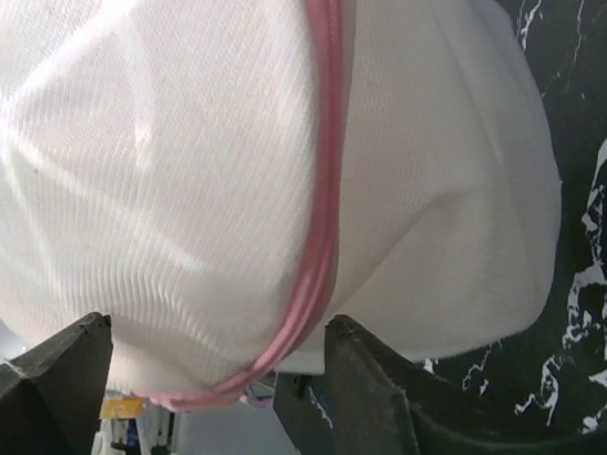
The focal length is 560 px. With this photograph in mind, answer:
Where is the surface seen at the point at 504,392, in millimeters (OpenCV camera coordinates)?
(91, 75, 261)

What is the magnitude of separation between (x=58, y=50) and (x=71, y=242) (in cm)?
4.5

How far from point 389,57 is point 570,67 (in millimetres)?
153

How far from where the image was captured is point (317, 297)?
4.79 inches

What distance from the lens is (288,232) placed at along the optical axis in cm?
11.5

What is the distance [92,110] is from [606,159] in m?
0.191

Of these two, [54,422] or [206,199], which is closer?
[54,422]

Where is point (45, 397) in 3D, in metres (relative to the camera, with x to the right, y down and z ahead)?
(-0.040, 0.026, 0.082)

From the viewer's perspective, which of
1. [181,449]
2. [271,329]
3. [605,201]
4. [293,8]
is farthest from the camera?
[181,449]

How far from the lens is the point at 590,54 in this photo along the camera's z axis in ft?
0.772

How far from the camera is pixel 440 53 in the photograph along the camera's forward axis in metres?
0.128

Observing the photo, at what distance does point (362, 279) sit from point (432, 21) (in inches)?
2.33

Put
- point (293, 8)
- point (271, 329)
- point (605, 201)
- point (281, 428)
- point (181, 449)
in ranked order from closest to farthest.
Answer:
point (293, 8), point (271, 329), point (605, 201), point (281, 428), point (181, 449)

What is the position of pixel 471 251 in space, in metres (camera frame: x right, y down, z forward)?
(0.041, 0.006, 0.142)

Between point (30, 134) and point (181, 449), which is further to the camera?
point (181, 449)

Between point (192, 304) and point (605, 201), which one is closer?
point (192, 304)

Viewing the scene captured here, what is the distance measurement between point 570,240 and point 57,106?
0.201 meters

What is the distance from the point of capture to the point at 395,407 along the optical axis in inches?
3.24

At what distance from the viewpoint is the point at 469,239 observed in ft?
0.461

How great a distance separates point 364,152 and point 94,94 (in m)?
0.060

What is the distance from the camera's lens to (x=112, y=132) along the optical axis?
0.394 ft

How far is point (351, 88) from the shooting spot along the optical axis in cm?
11.8

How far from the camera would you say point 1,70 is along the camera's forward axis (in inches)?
5.09
